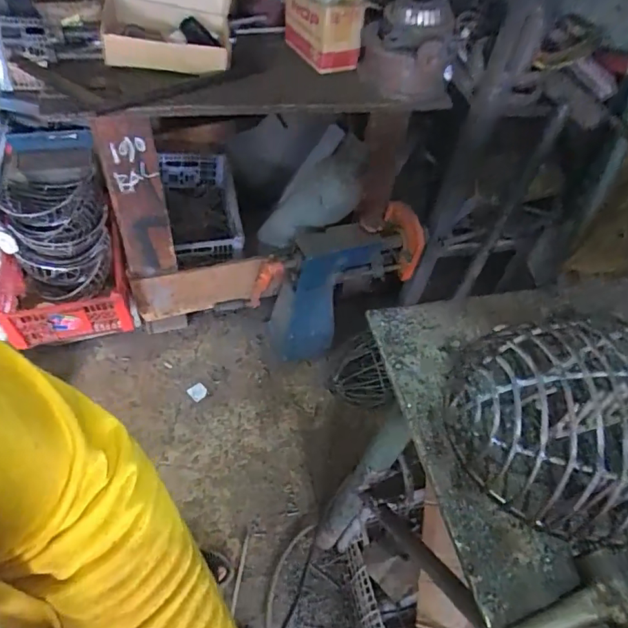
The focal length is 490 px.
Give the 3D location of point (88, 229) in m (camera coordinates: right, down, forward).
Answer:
(-0.621, -0.231, 1.368)

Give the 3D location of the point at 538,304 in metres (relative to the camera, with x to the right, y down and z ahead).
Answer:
(0.290, -0.011, 0.637)

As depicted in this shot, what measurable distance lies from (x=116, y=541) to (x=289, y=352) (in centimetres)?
126.1

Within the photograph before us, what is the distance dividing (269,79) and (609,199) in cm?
82.7

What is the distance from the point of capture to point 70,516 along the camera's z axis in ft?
0.845

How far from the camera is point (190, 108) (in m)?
1.043

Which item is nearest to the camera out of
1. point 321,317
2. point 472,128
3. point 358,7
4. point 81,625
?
point 81,625

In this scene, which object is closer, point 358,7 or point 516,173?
point 358,7

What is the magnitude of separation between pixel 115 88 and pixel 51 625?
1.047 m

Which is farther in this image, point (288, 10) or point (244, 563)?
point (288, 10)

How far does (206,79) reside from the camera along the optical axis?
3.703 feet

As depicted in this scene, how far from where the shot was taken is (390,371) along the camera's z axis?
0.545 metres

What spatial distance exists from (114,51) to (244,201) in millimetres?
904

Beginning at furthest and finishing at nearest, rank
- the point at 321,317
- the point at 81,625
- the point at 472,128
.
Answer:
the point at 321,317 → the point at 472,128 → the point at 81,625

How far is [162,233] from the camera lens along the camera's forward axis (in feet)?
4.289

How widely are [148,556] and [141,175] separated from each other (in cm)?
105.8

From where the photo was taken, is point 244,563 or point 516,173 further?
point 516,173

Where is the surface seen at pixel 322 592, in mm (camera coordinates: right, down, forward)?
(21, 686, 1199)

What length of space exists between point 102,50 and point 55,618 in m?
1.214

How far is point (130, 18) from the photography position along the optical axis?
1.241 metres

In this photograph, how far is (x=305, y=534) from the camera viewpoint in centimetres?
127.2

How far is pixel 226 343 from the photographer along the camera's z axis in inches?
65.47

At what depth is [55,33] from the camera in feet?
4.335
